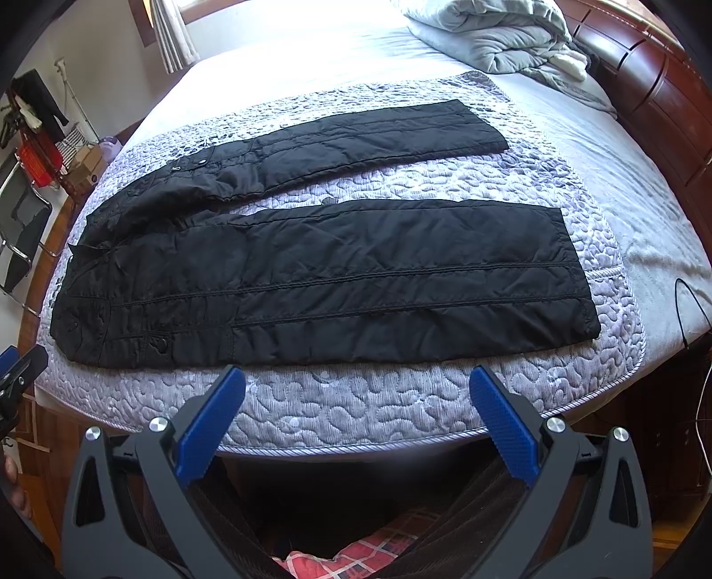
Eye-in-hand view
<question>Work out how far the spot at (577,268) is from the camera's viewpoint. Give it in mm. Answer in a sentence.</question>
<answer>Relative to the camera, the spot at (577,268) sits at a depth of 265 millimetres.</answer>
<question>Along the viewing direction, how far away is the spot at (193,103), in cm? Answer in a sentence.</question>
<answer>The distance between the lens and the spot at (193,103) is 60.4 centimetres.</answer>
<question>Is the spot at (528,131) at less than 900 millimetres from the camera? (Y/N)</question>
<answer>Y.</answer>
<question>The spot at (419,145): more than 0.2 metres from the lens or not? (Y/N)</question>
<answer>Y.</answer>
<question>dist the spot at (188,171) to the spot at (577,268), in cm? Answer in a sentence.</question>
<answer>The vector from the spot at (188,171) to the spot at (577,268) has a length of 64.0 centimetres.</answer>
